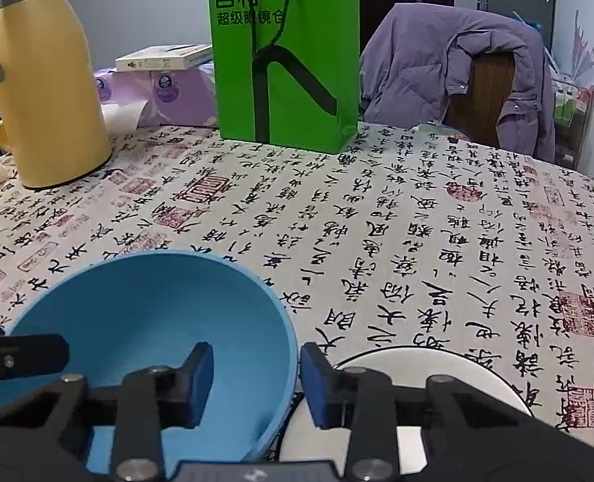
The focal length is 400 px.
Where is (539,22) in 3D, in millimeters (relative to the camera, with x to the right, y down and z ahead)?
(1772, -1559, 2166)

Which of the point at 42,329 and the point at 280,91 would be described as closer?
the point at 42,329

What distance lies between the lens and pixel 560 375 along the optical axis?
0.228 meters

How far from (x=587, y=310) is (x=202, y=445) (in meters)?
0.317

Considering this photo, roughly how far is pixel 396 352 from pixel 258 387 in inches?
2.64

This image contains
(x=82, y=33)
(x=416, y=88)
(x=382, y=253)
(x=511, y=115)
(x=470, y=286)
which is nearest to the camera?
(x=470, y=286)

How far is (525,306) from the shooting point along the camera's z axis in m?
0.284

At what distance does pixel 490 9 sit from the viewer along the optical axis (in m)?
2.281

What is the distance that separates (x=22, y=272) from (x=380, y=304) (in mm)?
326

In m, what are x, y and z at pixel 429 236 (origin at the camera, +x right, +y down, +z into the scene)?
(0.124, -0.004, 0.359)

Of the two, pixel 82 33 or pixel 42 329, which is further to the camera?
pixel 82 33

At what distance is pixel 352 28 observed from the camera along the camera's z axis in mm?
468

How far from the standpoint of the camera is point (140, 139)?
56.0cm

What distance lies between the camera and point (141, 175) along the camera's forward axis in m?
0.472

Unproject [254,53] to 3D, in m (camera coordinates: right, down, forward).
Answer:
(-0.050, -0.240, 0.469)

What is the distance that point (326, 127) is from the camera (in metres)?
0.490

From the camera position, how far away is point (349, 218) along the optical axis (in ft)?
1.262

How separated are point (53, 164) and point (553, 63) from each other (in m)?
2.287

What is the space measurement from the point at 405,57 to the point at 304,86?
68.9cm

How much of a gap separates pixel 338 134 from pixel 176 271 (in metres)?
0.352

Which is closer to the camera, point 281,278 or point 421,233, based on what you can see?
point 281,278

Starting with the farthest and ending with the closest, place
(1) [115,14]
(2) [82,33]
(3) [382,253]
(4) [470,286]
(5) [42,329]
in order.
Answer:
(1) [115,14]
(2) [82,33]
(3) [382,253]
(4) [470,286]
(5) [42,329]

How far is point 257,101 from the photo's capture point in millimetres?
507
